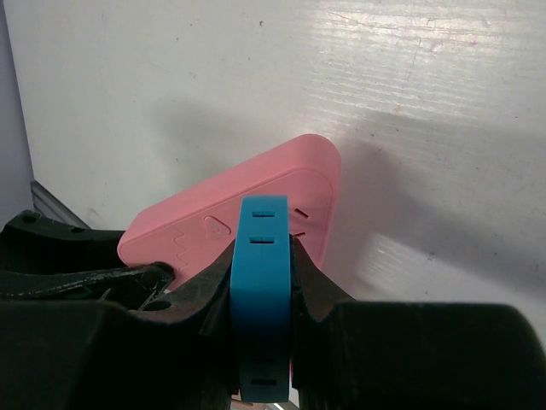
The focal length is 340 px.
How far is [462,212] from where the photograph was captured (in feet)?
0.530

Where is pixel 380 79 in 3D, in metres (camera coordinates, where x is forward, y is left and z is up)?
(0.170, -0.052, 0.063)

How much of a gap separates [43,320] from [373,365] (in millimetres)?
32

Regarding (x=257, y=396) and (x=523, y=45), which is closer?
(x=257, y=396)

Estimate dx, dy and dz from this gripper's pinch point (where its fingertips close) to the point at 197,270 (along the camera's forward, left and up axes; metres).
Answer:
(0.042, 0.042, -0.020)

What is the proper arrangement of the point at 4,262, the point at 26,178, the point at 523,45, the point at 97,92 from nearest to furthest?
the point at 523,45
the point at 4,262
the point at 97,92
the point at 26,178

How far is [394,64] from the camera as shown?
0.164m

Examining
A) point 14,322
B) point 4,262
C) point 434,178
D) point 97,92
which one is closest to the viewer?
point 14,322

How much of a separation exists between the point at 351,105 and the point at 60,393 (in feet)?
0.589

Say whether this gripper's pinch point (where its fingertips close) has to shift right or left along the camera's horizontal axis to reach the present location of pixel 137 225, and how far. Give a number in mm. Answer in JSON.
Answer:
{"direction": "left", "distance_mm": 76}

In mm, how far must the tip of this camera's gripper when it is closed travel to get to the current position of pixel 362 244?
76

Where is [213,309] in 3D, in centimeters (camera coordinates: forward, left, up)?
(7.5, 1.5, -2.4)

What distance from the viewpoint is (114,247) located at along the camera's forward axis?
0.741 feet

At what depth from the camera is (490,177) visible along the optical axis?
0.150 m

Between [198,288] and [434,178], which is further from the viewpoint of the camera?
[434,178]

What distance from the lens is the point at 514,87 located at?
0.136m

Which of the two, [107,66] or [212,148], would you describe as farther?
[107,66]

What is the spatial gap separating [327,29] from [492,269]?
0.149 metres

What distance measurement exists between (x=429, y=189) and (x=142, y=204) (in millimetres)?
298

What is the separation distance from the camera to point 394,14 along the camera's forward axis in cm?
15.8

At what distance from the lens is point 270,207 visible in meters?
0.116

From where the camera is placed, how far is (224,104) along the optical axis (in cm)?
24.5

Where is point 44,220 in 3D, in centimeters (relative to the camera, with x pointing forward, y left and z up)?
(23.6, 16.8, -1.3)

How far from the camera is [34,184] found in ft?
1.943

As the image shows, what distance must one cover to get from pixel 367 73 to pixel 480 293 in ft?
0.411

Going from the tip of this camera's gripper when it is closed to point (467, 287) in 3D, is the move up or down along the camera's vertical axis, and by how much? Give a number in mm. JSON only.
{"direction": "down", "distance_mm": 24}

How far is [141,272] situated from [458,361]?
0.186 metres
